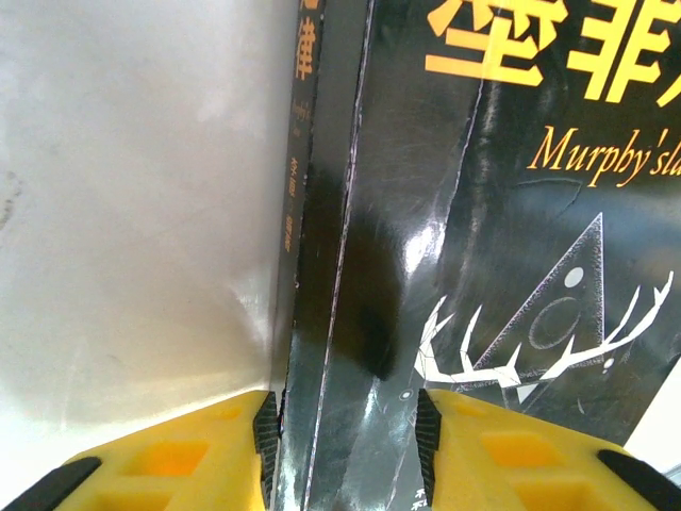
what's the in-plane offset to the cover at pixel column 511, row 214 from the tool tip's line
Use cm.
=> right 3.3 and up 4.3
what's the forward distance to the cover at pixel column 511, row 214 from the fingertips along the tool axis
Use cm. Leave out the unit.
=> 1.1
